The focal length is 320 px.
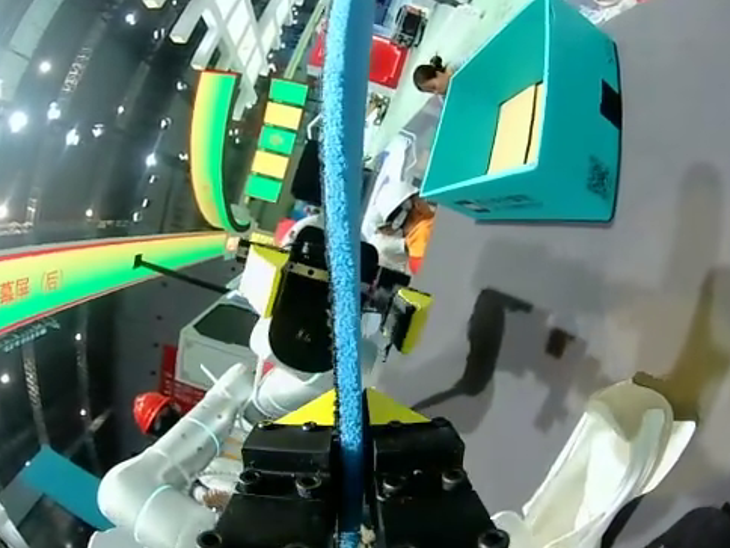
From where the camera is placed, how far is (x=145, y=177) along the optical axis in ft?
18.304

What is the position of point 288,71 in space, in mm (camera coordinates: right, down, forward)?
(-1859, -5113, 6757)

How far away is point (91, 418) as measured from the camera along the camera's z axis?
4.886 metres

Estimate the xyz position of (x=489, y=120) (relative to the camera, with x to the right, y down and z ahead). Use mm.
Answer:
(283, -344, 623)

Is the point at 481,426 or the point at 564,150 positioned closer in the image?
the point at 564,150

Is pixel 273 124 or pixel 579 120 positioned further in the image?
pixel 273 124

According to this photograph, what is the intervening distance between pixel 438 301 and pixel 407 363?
18.8 centimetres

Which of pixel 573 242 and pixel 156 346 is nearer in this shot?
pixel 573 242

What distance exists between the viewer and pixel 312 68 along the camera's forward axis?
256.58 inches

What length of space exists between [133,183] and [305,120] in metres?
4.301

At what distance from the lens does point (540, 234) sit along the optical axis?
438 millimetres

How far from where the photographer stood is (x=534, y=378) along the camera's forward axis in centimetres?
36.7

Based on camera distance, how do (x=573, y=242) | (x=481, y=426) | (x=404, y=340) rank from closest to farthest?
(x=404, y=340) < (x=573, y=242) < (x=481, y=426)

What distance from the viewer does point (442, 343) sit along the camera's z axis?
0.658m

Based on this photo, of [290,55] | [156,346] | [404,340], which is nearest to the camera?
[404,340]

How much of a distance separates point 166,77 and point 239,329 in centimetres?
556.1

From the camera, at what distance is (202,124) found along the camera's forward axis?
628.0 centimetres

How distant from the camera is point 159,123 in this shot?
530.4cm

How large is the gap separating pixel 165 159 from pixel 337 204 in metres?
7.900

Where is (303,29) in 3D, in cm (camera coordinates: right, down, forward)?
(-150.8, -641.6, 648.9)

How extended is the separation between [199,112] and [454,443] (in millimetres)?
8156

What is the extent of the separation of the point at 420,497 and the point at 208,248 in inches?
336.18

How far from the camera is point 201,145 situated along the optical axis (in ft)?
21.305
